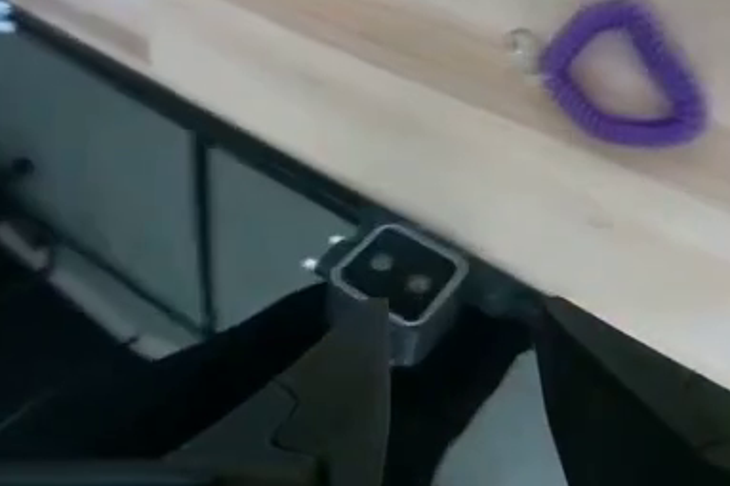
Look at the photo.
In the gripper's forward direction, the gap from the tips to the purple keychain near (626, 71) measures 4.2 inches.
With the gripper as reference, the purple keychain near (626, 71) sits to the right.
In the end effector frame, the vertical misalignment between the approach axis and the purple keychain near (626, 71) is 1.3 inches up.
